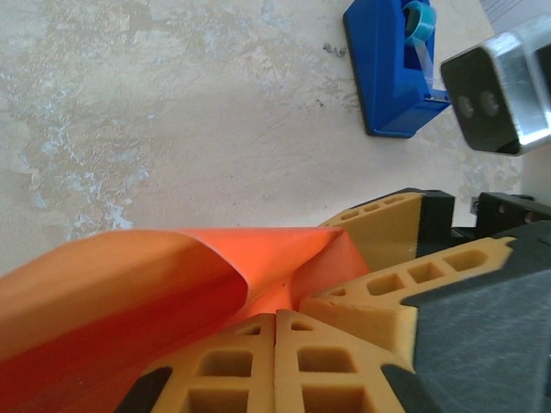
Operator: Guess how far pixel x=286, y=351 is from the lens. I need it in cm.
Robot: 6.9
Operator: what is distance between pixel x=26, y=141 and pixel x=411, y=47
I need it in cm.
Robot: 33.3
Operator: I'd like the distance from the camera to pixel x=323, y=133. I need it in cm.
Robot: 32.8
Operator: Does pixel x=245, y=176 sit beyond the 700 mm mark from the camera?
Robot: No.
